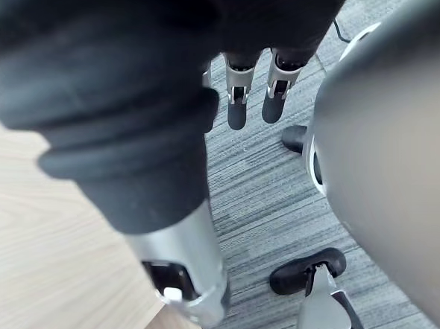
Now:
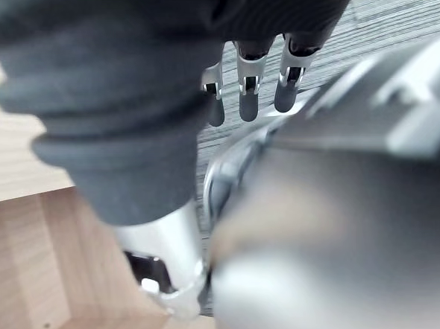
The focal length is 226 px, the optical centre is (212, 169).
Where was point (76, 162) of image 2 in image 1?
on the gripper
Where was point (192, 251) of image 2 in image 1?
on the gripper
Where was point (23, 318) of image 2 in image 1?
out of view
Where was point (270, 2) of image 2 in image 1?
on the gripper
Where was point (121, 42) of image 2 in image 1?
on the gripper
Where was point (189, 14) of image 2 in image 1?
on the gripper
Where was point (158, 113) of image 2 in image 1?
on the gripper
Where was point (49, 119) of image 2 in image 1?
on the gripper
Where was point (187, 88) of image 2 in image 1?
on the gripper
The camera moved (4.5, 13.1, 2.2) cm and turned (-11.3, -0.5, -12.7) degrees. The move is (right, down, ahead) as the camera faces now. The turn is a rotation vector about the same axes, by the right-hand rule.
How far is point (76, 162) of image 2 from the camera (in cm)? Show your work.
In image 1: it moves with the camera, so can't triangulate
Depth by eye ≈ 4.8 cm
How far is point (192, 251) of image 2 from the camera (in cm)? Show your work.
In image 1: it moves with the camera, so can't triangulate
Depth by eye ≈ 6.7 cm
